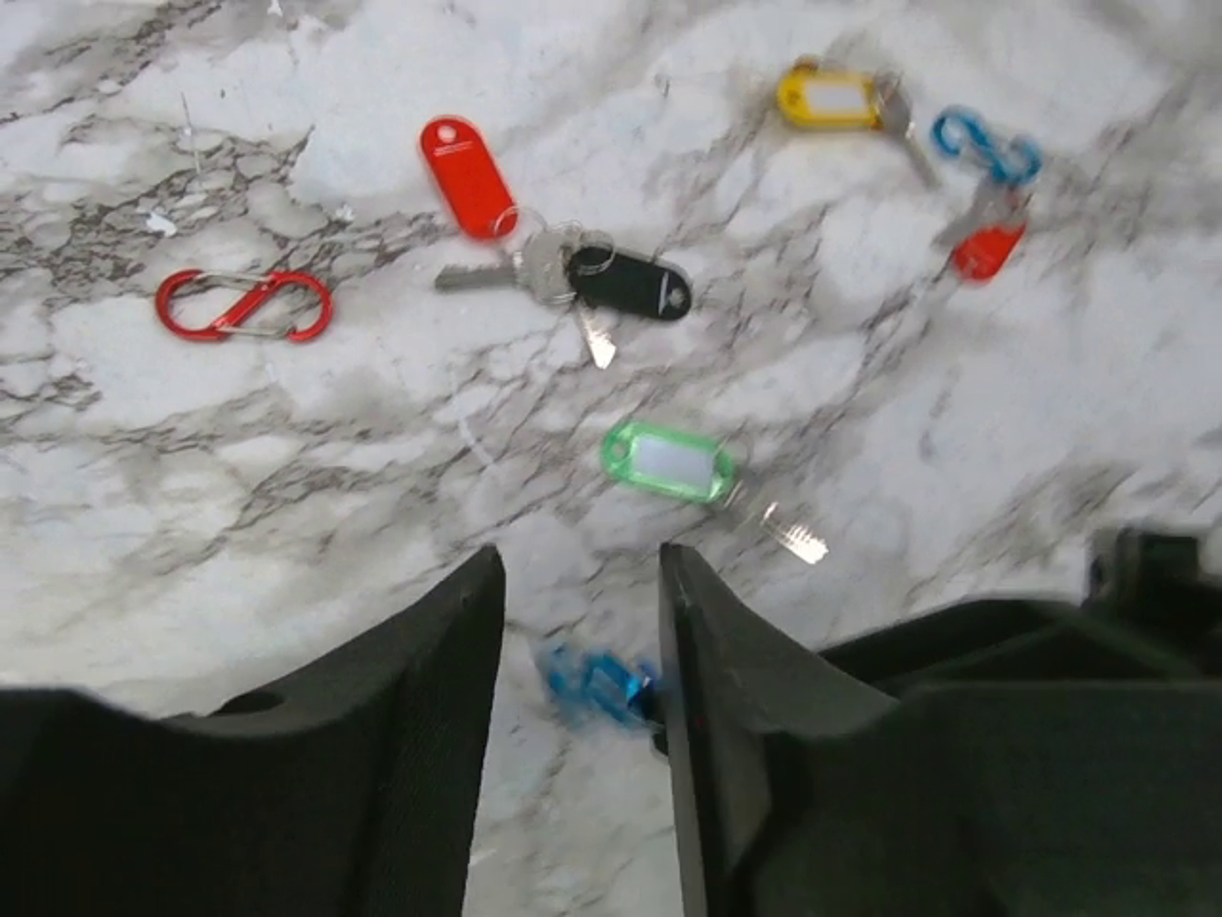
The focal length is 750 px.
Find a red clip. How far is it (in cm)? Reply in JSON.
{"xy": [270, 285], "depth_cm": 23.6}
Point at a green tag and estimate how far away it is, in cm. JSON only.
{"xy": [684, 467], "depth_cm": 26.9}
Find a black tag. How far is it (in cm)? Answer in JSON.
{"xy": [613, 277], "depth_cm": 26.7}
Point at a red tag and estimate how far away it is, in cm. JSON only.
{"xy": [451, 144], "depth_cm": 26.0}
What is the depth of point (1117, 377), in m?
0.335
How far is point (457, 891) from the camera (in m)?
0.103
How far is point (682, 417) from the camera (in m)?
0.274
